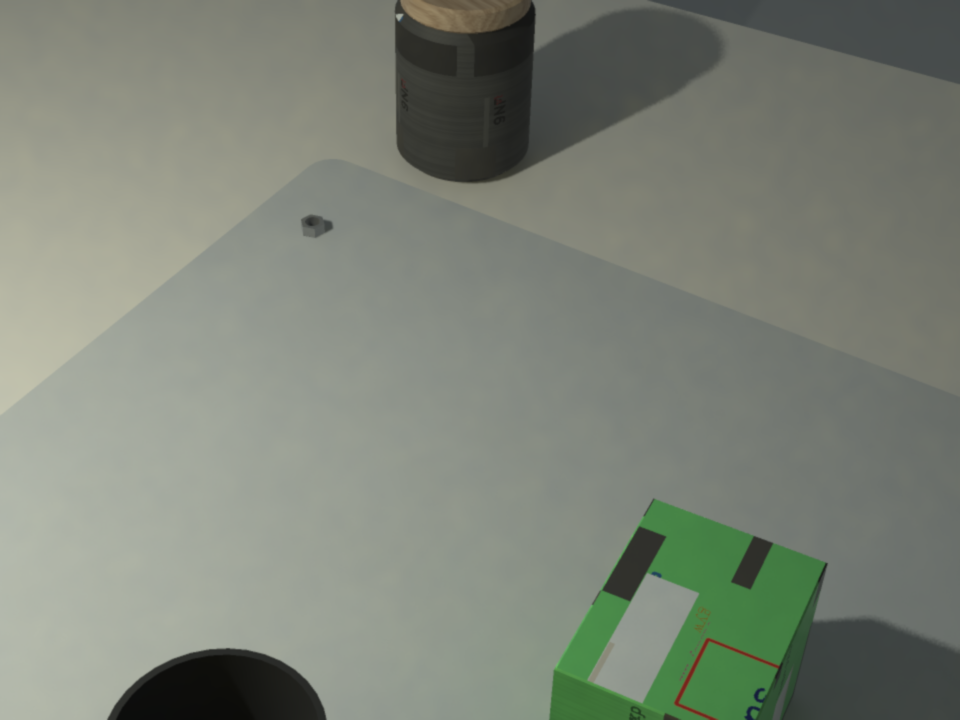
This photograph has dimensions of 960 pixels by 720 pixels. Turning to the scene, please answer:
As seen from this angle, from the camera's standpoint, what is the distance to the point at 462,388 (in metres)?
0.827

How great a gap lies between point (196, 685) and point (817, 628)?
0.286 metres

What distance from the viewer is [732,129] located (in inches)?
40.16

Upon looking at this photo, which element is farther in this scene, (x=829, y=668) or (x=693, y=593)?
(x=829, y=668)

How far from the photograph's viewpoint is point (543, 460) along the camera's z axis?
2.589 feet

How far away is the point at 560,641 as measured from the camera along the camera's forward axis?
0.704 meters

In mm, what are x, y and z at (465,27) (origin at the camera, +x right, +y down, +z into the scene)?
(-8, -189, 894)

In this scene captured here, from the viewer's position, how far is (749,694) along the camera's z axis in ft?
1.892

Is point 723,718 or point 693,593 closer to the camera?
point 723,718

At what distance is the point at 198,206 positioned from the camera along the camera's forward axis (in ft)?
3.093

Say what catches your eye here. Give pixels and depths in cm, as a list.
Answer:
- nut [312, 226]: 91.8 cm

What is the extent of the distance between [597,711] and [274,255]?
408mm

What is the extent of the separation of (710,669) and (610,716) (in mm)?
41

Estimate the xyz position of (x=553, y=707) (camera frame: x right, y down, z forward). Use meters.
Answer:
(0.028, 0.133, 0.599)

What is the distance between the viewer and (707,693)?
1.892 ft

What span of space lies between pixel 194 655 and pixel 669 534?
194mm

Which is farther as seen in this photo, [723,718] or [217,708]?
[217,708]

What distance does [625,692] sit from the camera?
576mm
